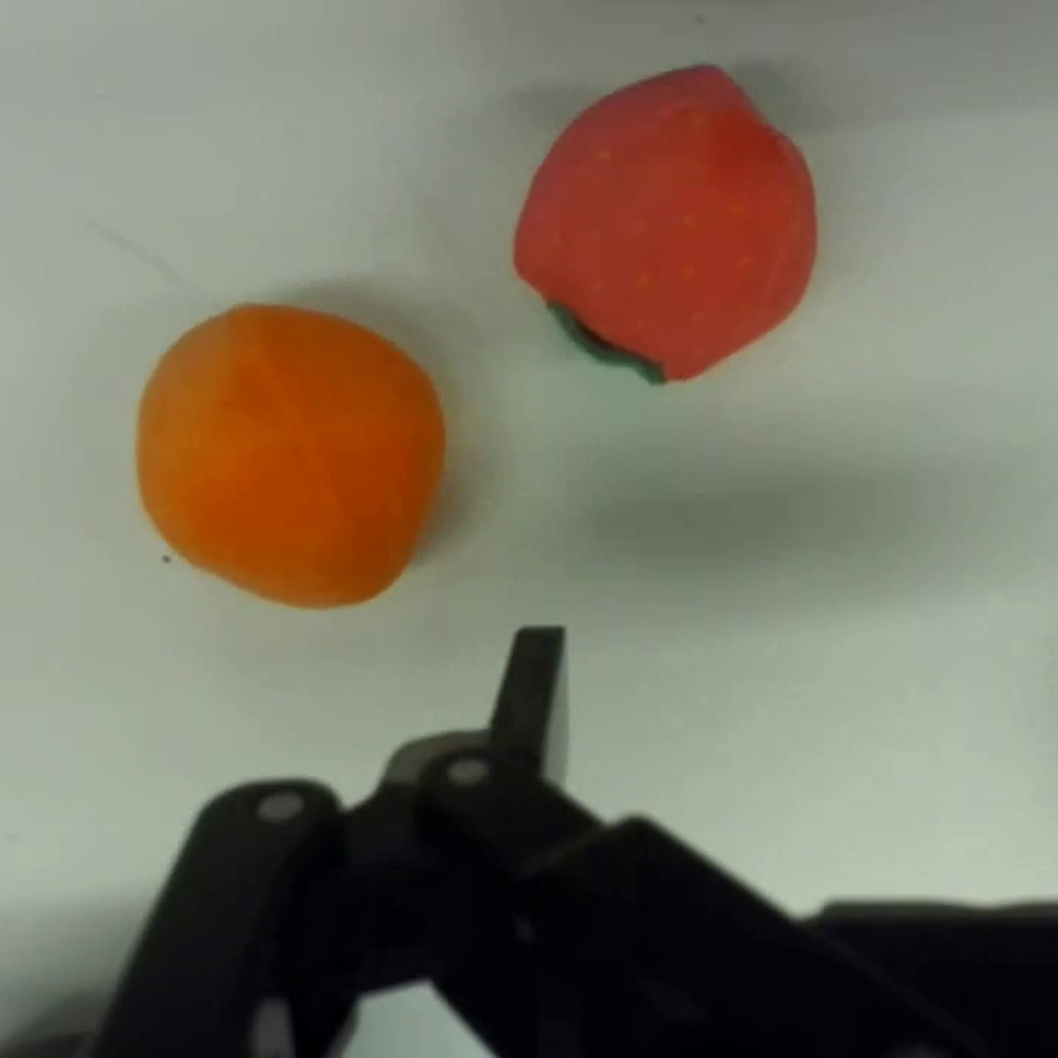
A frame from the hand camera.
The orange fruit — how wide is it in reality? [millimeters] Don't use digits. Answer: fifty-six millimetres
